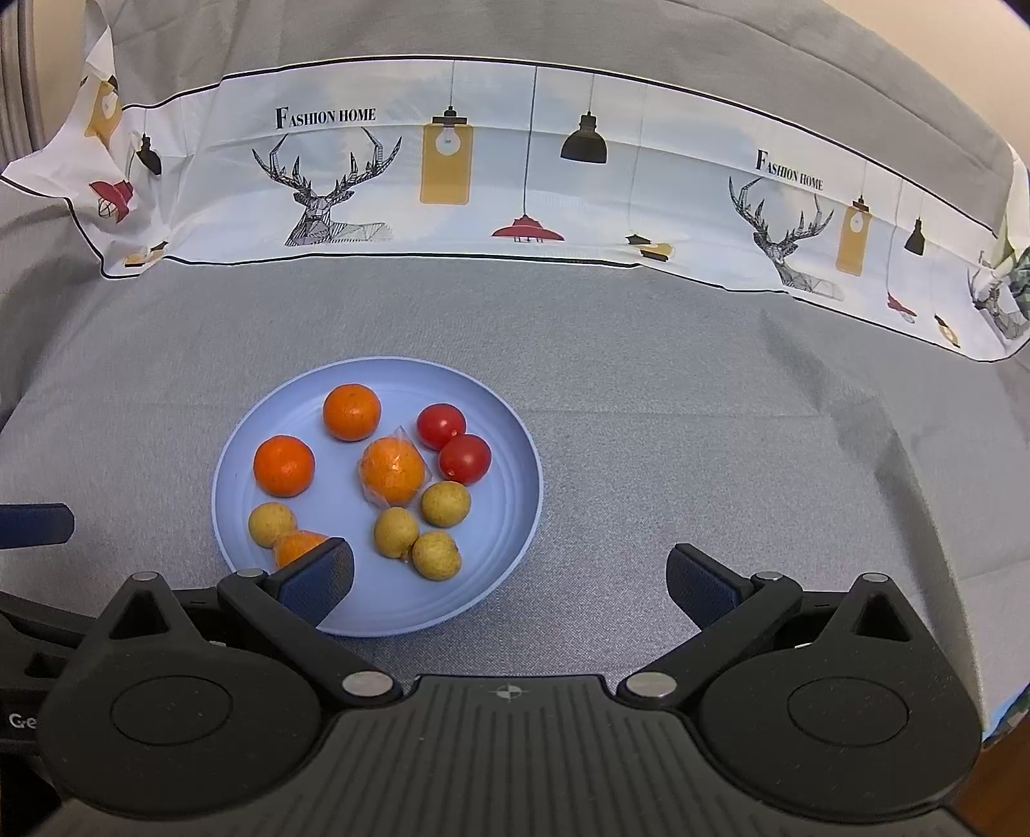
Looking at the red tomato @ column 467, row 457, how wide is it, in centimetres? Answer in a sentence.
Side to side, the width of the red tomato @ column 467, row 457 is about 3.1 centimetres.
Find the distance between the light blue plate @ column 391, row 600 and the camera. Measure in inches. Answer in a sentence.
From the viewpoint of this photo, the light blue plate @ column 391, row 600 is 9.8 inches away.
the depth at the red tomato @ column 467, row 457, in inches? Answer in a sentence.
The red tomato @ column 467, row 457 lies at roughly 11.6 inches from the camera.
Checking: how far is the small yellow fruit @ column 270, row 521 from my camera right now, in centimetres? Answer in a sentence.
The distance from the camera to the small yellow fruit @ column 270, row 521 is 24.9 centimetres.
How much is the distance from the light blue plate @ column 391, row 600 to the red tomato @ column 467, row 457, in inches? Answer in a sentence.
The vector from the light blue plate @ column 391, row 600 to the red tomato @ column 467, row 457 has a length of 3.8 inches.
